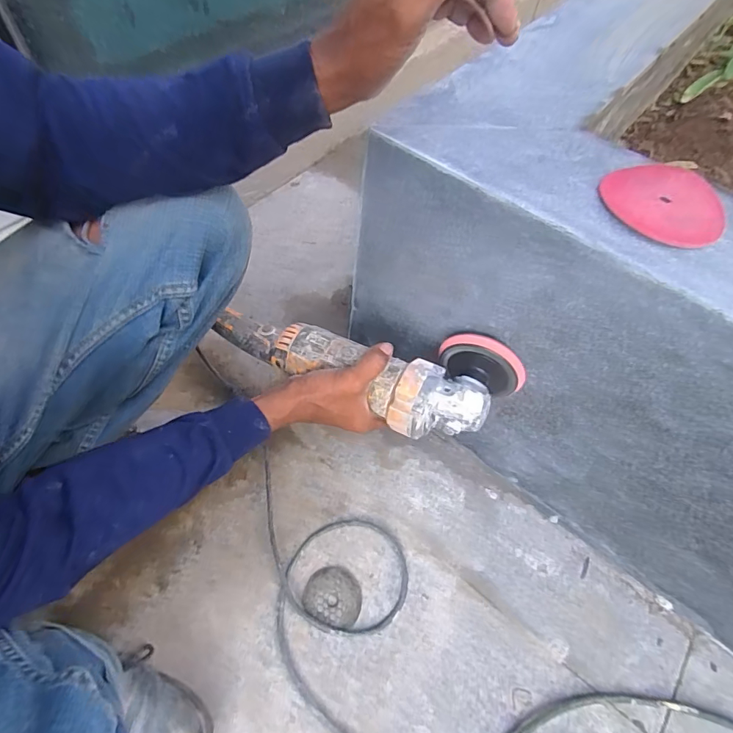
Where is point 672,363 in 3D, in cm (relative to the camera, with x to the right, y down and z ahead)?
(24.5, -0.2, 36.8)

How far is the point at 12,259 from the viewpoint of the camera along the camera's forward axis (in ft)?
1.154

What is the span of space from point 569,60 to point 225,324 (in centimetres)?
50.6

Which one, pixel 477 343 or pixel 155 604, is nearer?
pixel 477 343

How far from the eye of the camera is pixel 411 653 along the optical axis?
21.08 inches

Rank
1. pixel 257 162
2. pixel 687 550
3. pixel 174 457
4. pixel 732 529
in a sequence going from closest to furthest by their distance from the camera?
pixel 257 162 → pixel 174 457 → pixel 732 529 → pixel 687 550

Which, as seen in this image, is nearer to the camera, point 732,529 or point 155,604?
point 732,529

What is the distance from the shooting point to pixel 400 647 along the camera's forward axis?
537 mm

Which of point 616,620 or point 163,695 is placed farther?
point 616,620

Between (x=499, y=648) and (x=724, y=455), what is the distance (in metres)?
0.338

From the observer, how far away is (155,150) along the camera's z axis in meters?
0.305

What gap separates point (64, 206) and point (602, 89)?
0.529 meters

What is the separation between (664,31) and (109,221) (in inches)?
27.18

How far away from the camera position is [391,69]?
0.280 meters

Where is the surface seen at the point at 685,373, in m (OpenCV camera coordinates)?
(0.254, 0.005, 0.366)

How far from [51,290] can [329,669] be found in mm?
496

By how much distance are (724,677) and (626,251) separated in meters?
0.545

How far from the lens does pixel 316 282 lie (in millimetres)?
825

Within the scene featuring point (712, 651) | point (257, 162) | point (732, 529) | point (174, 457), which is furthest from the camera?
point (712, 651)

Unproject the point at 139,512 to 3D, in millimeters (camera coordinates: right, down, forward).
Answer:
(-187, 119, 355)

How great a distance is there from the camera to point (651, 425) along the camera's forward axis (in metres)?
0.421

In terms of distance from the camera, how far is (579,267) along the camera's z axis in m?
0.364

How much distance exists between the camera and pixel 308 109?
30.8 cm
